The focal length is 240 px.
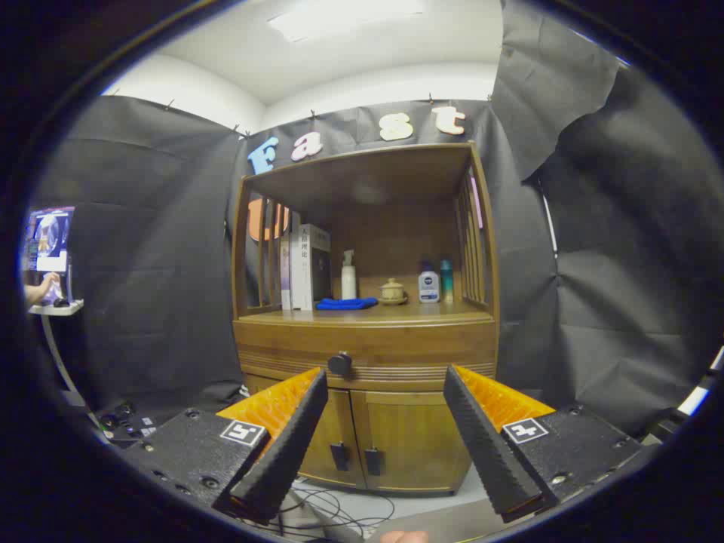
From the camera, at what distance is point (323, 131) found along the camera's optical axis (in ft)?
3.712

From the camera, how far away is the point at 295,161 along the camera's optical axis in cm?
115.5

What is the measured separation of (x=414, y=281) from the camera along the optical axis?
90.1 centimetres

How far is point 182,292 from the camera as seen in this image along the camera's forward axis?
0.915 metres

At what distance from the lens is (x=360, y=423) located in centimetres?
39.5

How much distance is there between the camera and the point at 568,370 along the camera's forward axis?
2.014ft

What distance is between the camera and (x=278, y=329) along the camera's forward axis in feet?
1.519

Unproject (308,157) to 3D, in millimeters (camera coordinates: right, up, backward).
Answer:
(-297, 692, -1136)

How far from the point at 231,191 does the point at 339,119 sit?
797 millimetres

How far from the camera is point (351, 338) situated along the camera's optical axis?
0.421 m

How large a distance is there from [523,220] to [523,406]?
106.8 centimetres

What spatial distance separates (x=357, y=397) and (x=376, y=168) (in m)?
0.609

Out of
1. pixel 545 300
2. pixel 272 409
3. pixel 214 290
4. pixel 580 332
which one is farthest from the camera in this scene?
pixel 214 290

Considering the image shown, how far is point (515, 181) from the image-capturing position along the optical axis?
34.60 inches

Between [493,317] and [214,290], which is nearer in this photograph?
[493,317]

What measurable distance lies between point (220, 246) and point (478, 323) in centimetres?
130.8

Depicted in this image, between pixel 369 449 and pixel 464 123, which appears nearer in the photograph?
pixel 369 449

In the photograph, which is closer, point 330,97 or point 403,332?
point 403,332

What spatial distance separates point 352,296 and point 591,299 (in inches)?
35.08

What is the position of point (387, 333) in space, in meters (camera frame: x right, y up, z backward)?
(0.042, -0.123, -0.405)

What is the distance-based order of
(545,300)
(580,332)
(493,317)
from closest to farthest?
1. (493,317)
2. (580,332)
3. (545,300)

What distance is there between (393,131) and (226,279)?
126.4 centimetres

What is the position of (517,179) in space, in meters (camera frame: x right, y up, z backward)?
(0.703, 0.495, -0.873)
